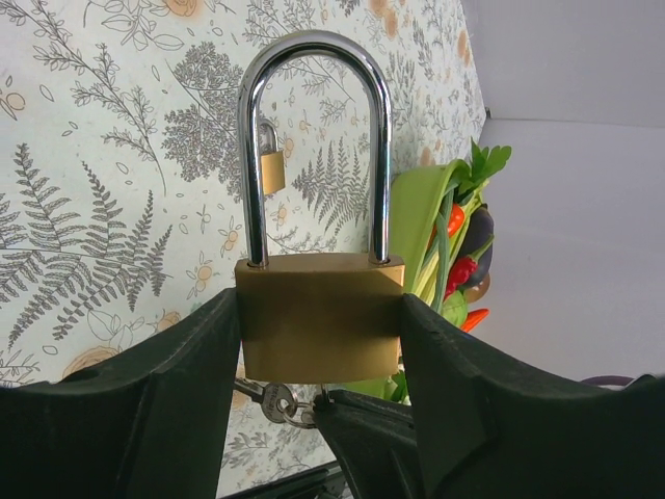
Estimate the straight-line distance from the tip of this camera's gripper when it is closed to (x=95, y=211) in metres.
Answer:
0.154

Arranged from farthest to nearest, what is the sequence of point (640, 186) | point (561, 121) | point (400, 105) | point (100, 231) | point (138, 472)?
point (561, 121) > point (640, 186) > point (400, 105) > point (100, 231) > point (138, 472)

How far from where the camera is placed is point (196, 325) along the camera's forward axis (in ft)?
0.354

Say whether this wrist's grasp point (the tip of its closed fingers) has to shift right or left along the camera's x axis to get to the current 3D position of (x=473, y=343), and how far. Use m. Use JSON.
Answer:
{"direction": "right", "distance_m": 0.037}

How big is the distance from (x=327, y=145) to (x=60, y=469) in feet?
1.225

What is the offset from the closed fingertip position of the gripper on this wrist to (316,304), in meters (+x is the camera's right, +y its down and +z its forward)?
(-0.001, -0.001, -0.013)

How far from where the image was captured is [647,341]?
66.7 centimetres

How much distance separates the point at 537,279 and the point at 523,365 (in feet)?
2.535

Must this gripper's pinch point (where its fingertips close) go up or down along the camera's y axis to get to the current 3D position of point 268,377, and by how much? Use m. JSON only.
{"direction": "down", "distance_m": 0.027}

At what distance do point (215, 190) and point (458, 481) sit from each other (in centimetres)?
25.4

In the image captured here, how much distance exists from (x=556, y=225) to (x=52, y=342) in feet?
2.700

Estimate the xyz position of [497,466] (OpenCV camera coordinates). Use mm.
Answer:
(29, 35, 67)

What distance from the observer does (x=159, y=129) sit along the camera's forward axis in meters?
0.247

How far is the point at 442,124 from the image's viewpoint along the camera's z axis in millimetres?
654

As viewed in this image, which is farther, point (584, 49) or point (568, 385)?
point (584, 49)

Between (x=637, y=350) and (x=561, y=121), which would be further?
(x=561, y=121)

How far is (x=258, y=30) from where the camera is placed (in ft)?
0.963

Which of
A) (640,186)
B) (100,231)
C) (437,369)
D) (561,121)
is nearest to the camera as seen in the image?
(437,369)

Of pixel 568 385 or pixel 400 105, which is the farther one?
pixel 400 105

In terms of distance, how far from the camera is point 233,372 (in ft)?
0.443

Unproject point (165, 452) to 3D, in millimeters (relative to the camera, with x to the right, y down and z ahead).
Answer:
(-31, 39, 80)

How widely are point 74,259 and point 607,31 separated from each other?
744mm

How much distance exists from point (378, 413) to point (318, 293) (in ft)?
0.234

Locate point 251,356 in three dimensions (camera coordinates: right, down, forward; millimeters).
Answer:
(-26, 36, 144)

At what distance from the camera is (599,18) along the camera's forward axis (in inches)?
22.71

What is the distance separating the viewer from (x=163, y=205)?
0.262 m

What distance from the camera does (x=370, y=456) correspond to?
173 mm
